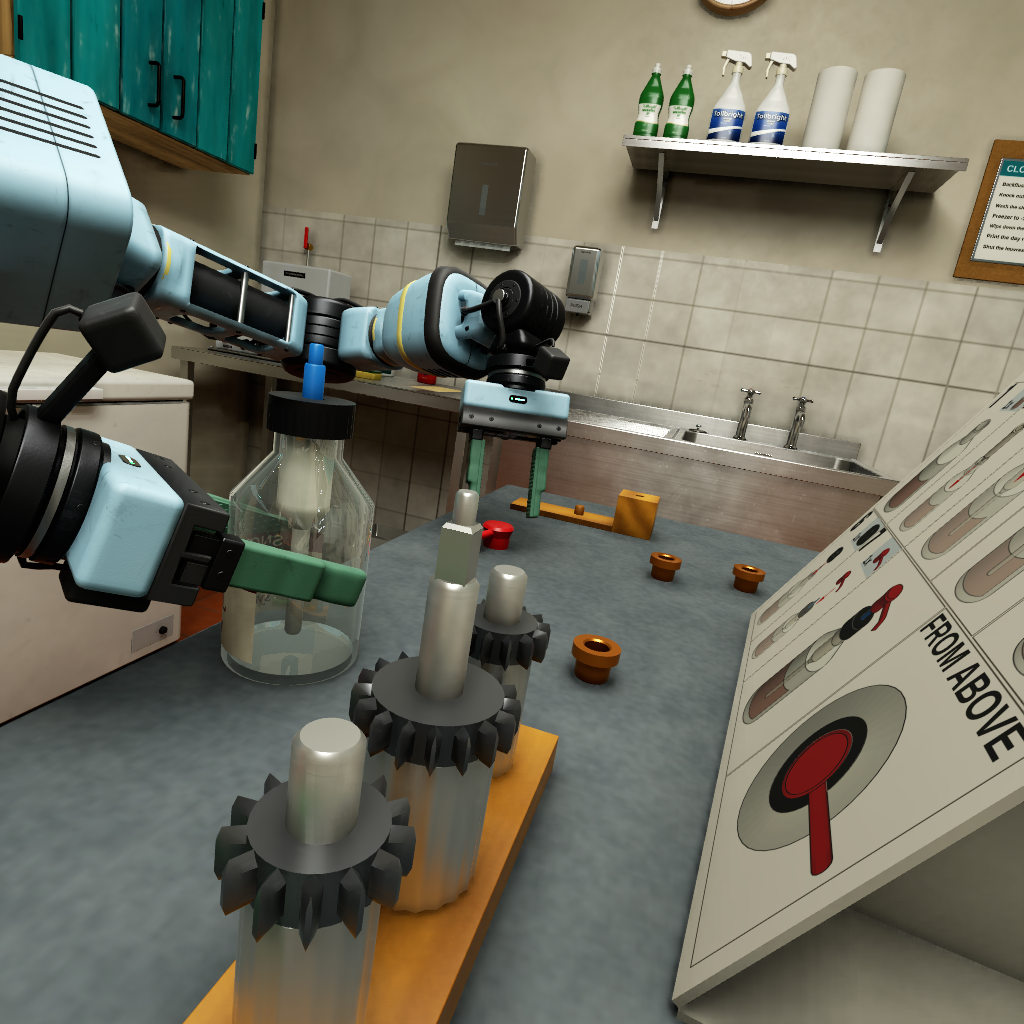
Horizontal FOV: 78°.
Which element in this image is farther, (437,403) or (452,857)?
(437,403)

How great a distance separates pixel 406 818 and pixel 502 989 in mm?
96

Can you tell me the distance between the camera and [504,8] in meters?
2.382

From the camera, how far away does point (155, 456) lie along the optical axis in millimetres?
355

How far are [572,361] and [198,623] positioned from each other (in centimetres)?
169.3

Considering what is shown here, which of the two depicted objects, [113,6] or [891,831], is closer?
[891,831]

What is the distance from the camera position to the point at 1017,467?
0.332 metres

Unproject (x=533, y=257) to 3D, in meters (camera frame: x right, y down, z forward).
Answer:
(0.085, -1.008, 2.516)

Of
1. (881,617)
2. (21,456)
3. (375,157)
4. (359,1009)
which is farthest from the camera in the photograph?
(375,157)

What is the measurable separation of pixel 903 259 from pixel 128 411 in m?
2.456

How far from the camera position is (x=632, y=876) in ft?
0.859

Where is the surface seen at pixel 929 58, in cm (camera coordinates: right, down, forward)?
(134.4, -146.0, 204.5)

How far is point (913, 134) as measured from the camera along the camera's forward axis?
6.867 ft

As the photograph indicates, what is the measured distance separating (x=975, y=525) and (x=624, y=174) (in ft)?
7.930

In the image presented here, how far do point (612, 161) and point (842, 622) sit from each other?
2.439 metres

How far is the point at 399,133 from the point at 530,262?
765 millimetres

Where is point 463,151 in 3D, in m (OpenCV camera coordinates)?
(-0.183, -1.359, 2.394)

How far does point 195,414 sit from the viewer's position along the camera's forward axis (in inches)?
106.48

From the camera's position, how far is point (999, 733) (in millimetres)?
180

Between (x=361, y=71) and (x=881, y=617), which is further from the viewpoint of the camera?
(x=361, y=71)

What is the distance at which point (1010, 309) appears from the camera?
2102mm

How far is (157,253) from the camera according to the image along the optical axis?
606 mm

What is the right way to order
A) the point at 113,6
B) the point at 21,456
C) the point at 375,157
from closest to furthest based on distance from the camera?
the point at 21,456 → the point at 113,6 → the point at 375,157
